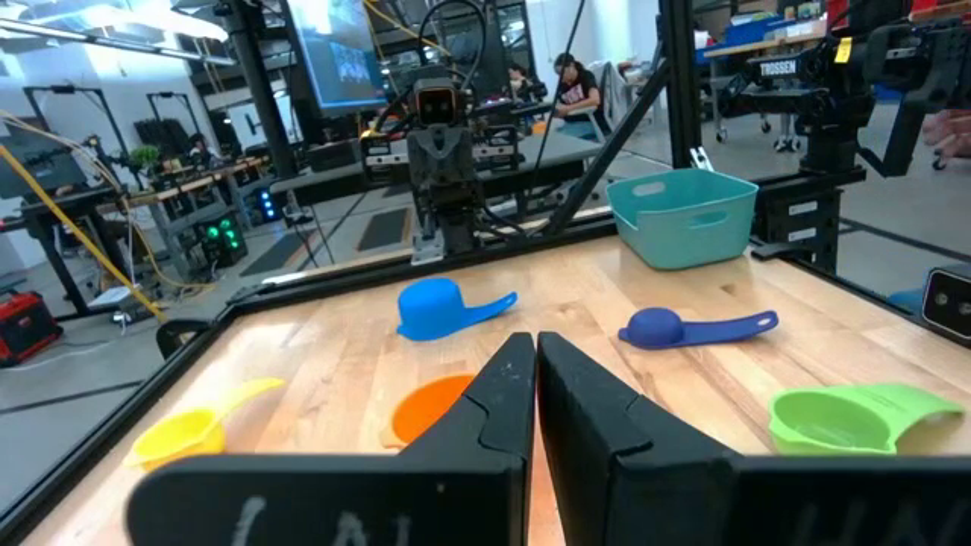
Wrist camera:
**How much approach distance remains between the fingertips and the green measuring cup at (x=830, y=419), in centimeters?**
Roughly 15.3 centimeters.

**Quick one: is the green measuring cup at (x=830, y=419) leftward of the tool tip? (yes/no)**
No.

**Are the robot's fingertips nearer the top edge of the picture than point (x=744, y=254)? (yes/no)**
No.

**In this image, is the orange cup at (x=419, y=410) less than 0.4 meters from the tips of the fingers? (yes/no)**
Yes.

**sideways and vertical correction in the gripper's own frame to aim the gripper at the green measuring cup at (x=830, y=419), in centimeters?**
19.7 centimeters to the right; 12.7 centimeters down.

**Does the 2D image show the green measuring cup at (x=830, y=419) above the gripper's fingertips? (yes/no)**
No.

